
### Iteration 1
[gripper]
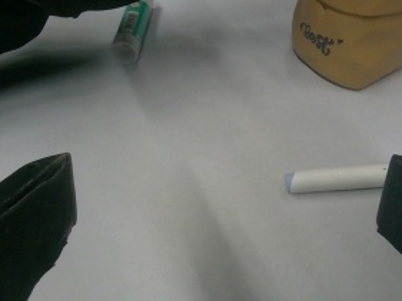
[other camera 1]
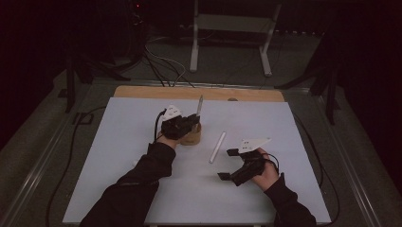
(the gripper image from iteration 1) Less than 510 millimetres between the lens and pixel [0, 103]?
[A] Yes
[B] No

A

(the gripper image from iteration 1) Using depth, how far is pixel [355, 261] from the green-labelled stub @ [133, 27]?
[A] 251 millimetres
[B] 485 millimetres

A


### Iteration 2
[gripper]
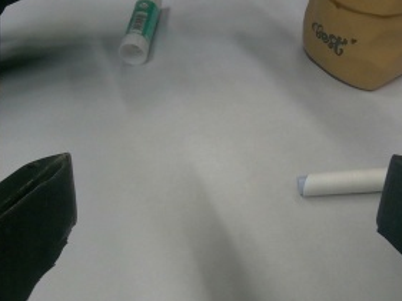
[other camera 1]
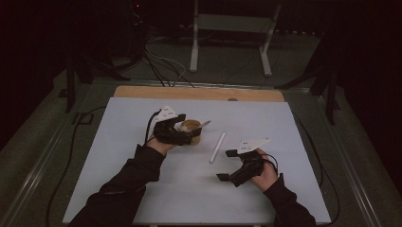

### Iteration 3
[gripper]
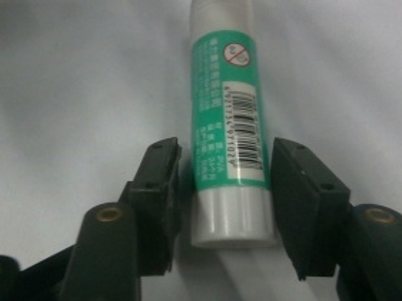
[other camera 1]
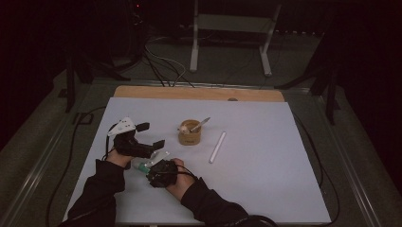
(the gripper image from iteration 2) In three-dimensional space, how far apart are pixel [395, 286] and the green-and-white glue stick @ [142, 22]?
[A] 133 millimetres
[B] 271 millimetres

B

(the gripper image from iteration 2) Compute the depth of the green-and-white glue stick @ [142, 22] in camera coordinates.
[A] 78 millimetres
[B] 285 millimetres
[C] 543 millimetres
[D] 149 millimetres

B

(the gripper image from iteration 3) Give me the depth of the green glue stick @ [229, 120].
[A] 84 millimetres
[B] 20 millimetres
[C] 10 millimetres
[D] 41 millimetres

A

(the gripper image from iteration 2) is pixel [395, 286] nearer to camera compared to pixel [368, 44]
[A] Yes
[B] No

A

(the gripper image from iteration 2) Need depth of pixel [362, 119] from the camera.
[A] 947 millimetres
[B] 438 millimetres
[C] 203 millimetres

C

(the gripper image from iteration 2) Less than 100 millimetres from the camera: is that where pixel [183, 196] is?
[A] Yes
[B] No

B

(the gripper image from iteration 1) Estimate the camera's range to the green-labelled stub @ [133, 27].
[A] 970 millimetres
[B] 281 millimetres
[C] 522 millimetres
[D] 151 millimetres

B

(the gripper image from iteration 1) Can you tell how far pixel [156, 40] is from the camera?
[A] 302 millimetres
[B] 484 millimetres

A

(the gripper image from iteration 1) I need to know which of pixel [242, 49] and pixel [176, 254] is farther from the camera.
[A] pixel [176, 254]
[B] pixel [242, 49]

B

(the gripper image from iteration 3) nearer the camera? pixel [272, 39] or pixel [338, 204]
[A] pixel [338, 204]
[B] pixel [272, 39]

A

